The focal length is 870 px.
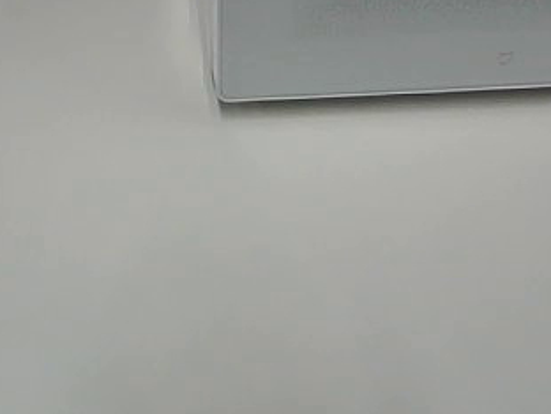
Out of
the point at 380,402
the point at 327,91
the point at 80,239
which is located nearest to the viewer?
the point at 380,402

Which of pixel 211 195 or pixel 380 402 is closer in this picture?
pixel 380 402

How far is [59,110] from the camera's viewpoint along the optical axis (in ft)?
1.684

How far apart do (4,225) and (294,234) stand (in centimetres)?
15.3

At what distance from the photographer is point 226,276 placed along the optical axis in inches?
17.16

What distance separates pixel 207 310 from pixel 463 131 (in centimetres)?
18.8

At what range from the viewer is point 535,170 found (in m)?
0.486

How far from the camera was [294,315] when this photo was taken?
0.422 metres

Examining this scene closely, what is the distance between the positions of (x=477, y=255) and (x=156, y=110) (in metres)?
0.203

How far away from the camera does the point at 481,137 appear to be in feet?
1.648

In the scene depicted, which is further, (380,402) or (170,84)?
(170,84)

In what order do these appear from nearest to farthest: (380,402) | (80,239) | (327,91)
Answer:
(380,402), (80,239), (327,91)

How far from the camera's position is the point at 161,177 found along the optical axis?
1.574 feet

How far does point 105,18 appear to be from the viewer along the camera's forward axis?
57.2 centimetres

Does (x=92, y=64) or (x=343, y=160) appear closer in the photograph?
(x=343, y=160)

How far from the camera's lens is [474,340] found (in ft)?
1.360

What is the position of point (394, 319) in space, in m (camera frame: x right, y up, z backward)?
(0.057, -0.053, -0.421)

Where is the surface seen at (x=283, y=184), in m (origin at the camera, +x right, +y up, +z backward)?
(0.004, 0.012, -0.476)

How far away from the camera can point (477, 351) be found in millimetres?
411

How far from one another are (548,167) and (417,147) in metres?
0.071

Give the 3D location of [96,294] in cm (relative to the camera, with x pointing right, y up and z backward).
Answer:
(-8.9, -4.3, -42.8)

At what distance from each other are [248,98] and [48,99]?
0.124 metres

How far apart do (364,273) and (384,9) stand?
0.140 meters
